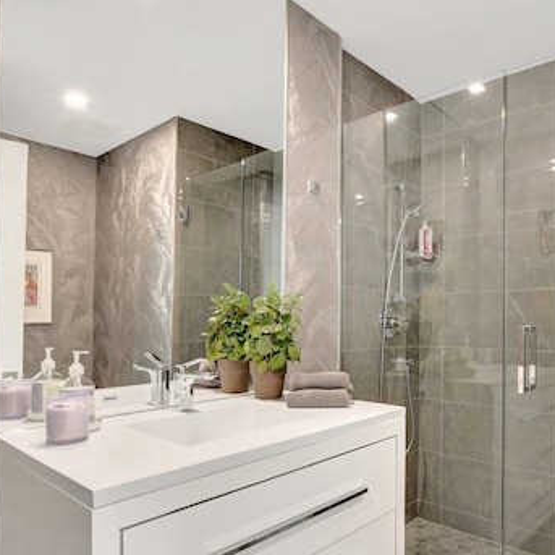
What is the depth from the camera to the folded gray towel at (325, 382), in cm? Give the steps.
Edge pixels: (289, 380), (351, 381)
Real size across the view: about 20.4 cm
Apparent size = sqrt((351 - 289)^2 + (381 - 380)^2) = 62 px
Focal length: about 490 px
Distance = focal length * real size / apparent size = 490 * 20.4 / 62 = 161.2 cm
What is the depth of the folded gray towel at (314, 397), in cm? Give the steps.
Edge pixels: (284, 399), (352, 398)
Real size across the view: about 21.3 cm
Apparent size = sqrt((352 - 284)^2 + (399 - 398)^2) = 68 px
Distance = focal length * real size / apparent size = 490 * 21.3 / 68 = 153.5 cm
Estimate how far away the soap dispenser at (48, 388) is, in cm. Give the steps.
Edge pixels: (51, 347), (32, 420)
Real size across the view: about 19.3 cm
Apparent size = sqrt((51 - 32)^2 + (420 - 347)^2) = 75 px
Distance = focal length * real size / apparent size = 490 * 19.3 / 75 = 126.1 cm
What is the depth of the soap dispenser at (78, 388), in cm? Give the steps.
Edge pixels: (76, 349), (88, 431)
Real size across the view: about 21.6 cm
Apparent size = sqrt((88 - 76)^2 + (431 - 349)^2) = 83 px
Distance = focal length * real size / apparent size = 490 * 21.6 / 83 = 127.5 cm
